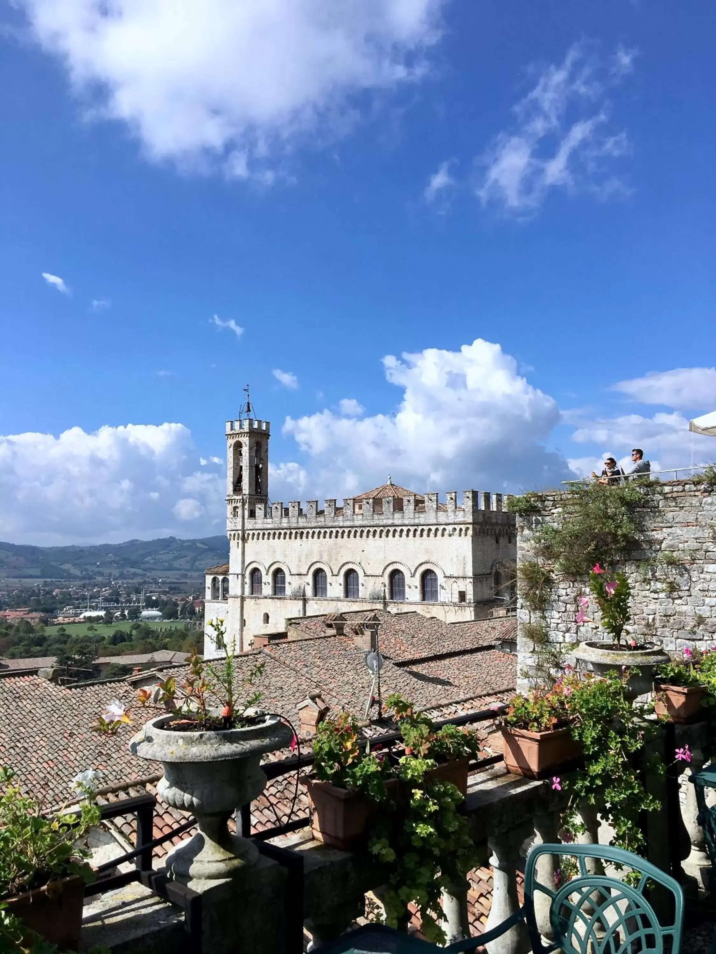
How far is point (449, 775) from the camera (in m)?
3.174
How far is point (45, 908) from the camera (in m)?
2.016
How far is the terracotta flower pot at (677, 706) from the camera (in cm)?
470.7
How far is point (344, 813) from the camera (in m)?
2.783
